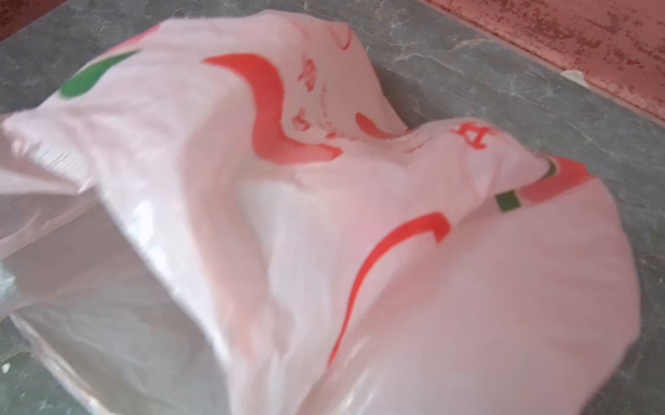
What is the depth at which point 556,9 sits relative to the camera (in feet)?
1.477

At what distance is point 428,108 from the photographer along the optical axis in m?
0.423

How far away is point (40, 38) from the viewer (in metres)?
0.446

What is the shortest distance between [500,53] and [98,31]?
0.468 metres

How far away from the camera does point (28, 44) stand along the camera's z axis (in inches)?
17.36

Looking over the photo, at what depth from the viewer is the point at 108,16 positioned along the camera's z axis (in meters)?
0.470

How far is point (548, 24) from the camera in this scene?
46.4 cm

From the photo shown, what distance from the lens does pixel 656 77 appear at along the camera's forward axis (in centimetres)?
43.4

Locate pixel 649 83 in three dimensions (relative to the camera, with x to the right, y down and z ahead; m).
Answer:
(0.314, -0.113, 0.441)

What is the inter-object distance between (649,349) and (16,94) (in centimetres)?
63.6

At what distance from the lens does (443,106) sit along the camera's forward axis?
425 millimetres

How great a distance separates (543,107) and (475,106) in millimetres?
67

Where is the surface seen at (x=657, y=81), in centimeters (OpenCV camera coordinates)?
(31.7, -11.3, 43.5)

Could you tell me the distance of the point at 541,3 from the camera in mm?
457

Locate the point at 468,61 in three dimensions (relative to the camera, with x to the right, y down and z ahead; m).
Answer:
(0.144, -0.147, 0.459)
